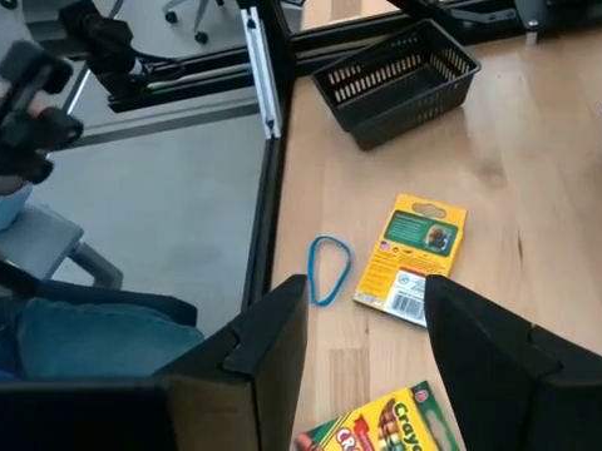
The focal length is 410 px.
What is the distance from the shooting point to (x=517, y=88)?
17.02 inches

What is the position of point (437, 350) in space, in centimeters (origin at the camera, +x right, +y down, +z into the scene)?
(3.2, 3.0, 9.5)

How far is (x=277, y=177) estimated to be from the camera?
47.5 centimetres

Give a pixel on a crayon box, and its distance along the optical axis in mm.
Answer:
(373, 425), 304 mm

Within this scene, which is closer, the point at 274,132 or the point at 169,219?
the point at 274,132

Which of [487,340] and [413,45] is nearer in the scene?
[487,340]

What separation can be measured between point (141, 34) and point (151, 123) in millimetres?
838

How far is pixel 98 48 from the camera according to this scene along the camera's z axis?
546 mm

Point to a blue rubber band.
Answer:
(327, 269)

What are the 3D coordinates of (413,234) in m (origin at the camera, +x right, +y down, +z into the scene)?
(0.104, 0.009, 0.370)

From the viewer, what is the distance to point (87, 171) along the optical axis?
196.8 centimetres

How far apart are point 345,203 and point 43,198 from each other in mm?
1962

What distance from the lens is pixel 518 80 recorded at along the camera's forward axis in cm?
43.7

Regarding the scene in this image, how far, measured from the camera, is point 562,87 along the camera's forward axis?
0.414 m

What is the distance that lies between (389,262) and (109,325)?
545 millimetres

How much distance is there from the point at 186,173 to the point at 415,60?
1392mm

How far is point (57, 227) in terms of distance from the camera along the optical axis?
26.21 inches

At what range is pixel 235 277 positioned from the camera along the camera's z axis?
138.5cm

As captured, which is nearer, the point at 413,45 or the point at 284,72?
the point at 413,45
